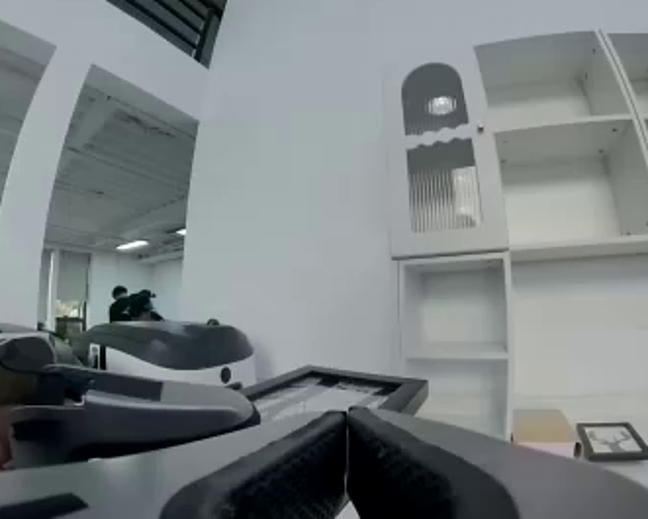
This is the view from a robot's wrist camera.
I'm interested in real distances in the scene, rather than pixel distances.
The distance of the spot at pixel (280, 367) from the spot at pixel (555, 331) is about 4 feet.
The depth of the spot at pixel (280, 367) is 4 feet.
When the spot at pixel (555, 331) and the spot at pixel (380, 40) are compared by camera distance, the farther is the spot at pixel (380, 40).
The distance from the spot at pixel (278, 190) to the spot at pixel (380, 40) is 3 feet.
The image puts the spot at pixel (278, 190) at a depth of 5 feet.
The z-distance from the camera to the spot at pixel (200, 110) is 6 feet.
